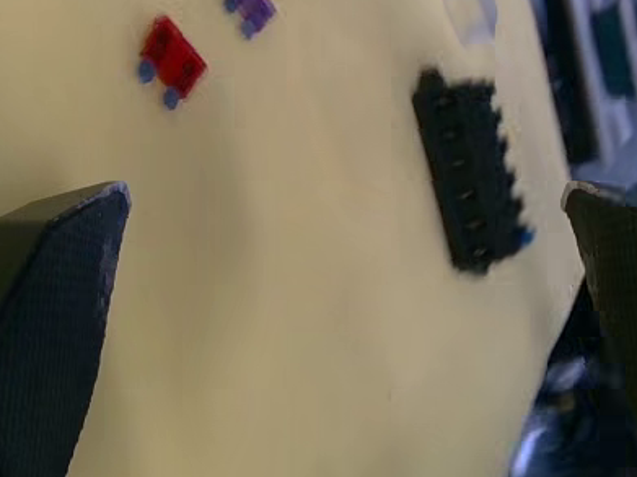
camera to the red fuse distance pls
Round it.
16 centimetres
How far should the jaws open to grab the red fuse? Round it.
2 centimetres
